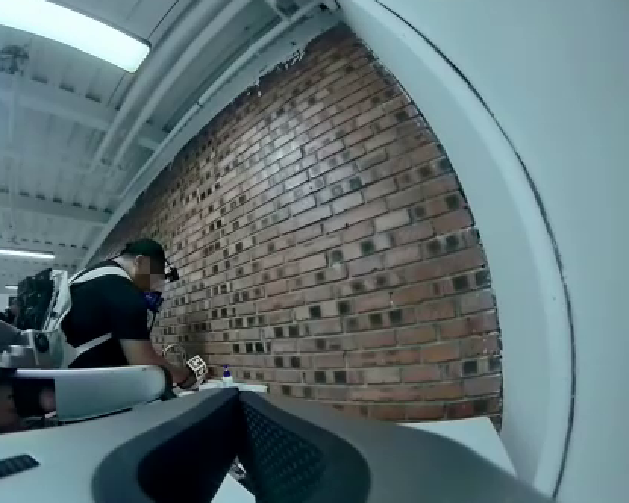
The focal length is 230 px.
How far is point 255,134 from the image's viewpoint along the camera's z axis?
1142mm

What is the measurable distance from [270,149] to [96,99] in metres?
1.626

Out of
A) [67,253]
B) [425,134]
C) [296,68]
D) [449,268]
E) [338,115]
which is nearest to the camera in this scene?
[449,268]

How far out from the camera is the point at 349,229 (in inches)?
33.16

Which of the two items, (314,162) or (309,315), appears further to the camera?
(314,162)

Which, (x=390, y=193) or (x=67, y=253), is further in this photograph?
(x=67, y=253)

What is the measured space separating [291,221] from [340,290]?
344 mm

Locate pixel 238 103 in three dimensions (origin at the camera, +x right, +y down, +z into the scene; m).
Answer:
(-0.418, -0.937, 1.266)

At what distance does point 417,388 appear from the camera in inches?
25.39

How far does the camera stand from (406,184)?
2.562 feet

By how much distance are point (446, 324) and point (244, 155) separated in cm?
115.7

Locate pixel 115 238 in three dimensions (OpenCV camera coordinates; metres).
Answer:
(-2.233, -0.212, 1.990)

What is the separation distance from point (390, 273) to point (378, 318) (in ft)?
0.494

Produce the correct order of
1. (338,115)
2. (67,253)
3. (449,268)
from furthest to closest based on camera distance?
1. (67,253)
2. (338,115)
3. (449,268)

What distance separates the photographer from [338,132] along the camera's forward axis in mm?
925

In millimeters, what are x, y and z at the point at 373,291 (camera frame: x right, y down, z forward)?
(197, 129, 767)

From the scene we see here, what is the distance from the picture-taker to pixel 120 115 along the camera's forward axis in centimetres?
112.9

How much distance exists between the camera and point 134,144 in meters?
1.673

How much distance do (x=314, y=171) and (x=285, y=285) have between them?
47.9 cm

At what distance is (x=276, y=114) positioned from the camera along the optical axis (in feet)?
3.603

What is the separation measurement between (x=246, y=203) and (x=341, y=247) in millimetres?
537

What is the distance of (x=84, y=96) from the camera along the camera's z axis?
103.6 cm

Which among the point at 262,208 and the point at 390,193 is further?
the point at 262,208
